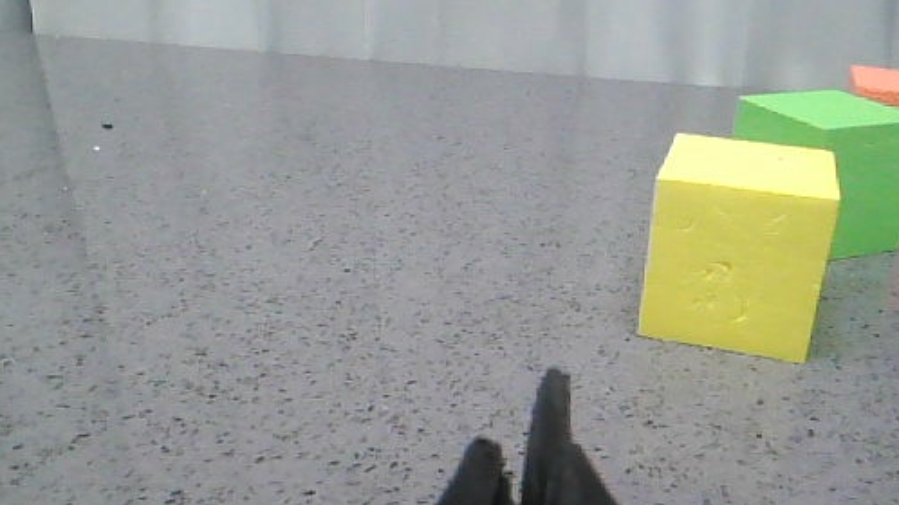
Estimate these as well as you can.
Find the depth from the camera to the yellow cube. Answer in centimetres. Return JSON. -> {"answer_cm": 29.4}
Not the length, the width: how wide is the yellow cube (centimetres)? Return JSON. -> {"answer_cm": 5.8}
